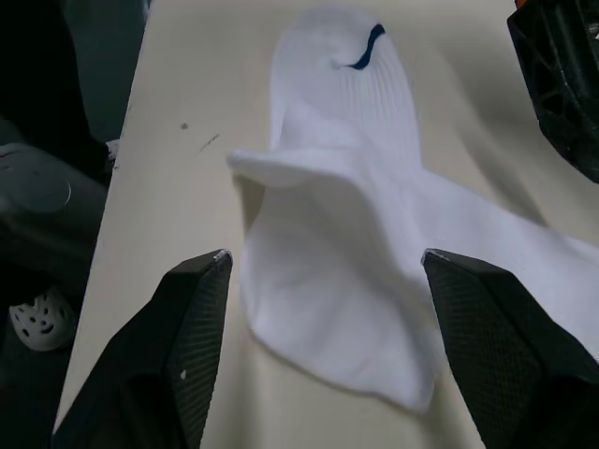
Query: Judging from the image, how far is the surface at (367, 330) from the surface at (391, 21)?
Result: 233 millimetres
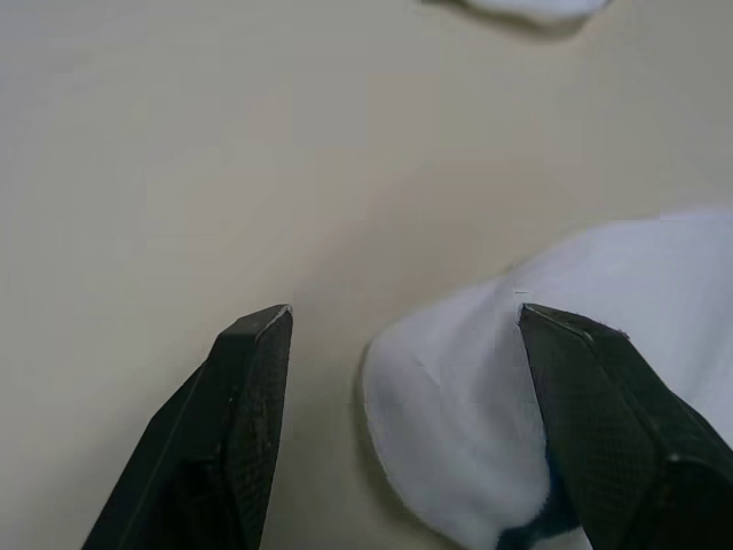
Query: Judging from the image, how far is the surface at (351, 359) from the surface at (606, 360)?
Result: 62 millimetres
